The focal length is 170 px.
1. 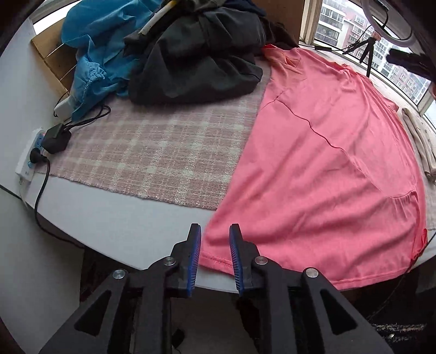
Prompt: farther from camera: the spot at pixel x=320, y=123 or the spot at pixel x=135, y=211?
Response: the spot at pixel x=320, y=123

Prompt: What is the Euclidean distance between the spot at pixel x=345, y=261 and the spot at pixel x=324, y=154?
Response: approximately 134 mm

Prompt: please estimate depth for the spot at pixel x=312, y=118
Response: approximately 206 mm

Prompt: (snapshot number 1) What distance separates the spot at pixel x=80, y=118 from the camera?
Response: approximately 244 mm

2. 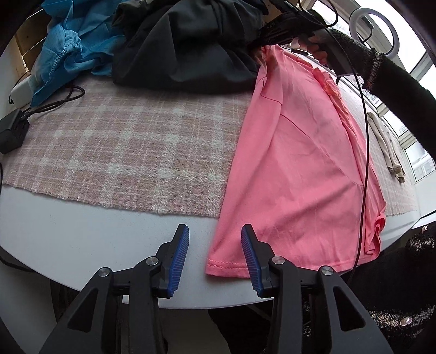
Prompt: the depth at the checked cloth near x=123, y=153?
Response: approximately 135 mm

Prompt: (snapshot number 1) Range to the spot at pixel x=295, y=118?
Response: approximately 206 mm

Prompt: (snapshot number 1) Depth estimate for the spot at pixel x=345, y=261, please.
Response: approximately 124 mm

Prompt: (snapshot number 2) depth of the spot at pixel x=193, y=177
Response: approximately 143 mm

